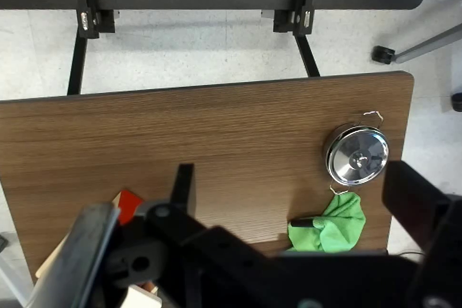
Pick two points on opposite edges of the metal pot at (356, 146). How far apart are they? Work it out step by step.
Real size ≈ 9.8 cm
Edge pixels: (325, 158), (387, 145)
Apparent size = √((387 - 325)² + (158 - 145)²) = 63 px
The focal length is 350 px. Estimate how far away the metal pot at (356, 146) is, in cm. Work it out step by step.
Depth = focal length × real size / apparent size = 350 × 9.8 / 63 = 54.4 cm
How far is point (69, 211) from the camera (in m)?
0.555
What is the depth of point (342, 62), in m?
1.340
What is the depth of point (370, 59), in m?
1.351
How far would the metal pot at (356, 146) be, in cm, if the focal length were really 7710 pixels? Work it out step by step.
Depth = focal length × real size / apparent size = 7710 × 9.8 / 63 = 1199.3 cm
